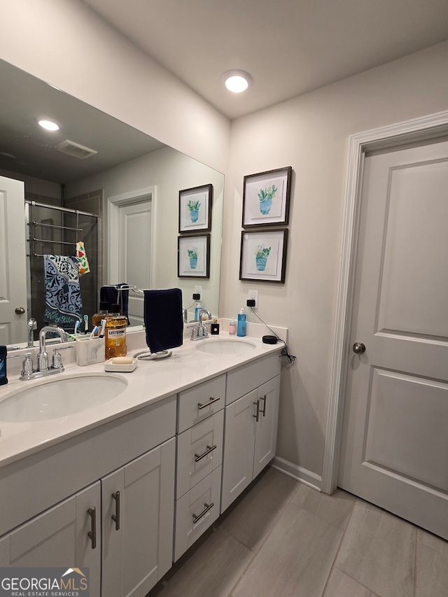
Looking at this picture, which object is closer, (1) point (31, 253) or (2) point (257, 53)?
(1) point (31, 253)

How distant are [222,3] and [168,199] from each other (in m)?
0.88

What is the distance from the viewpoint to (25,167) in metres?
1.09

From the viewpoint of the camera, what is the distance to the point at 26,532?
68 centimetres

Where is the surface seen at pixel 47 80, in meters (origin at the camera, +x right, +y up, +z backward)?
(-0.68, 0.85, -1.08)

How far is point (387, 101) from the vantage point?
4.63 feet

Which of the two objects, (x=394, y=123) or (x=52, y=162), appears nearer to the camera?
(x=52, y=162)

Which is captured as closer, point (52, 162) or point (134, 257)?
point (52, 162)

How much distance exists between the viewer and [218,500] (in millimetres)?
1337

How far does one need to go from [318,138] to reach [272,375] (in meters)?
1.43

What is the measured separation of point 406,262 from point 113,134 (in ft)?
5.24

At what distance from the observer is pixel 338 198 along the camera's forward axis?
157cm

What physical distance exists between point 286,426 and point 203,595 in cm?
94

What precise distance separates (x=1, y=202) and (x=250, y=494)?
75.5 inches

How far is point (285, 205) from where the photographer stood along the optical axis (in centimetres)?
173

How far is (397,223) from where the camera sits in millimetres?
1462

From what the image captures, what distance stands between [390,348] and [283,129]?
1459mm

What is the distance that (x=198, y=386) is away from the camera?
1150mm

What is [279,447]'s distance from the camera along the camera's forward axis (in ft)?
6.14

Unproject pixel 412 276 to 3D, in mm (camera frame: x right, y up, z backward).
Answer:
(973, 116, -1434)

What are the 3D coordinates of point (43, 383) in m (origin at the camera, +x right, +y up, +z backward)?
(-0.67, -0.32, -1.03)
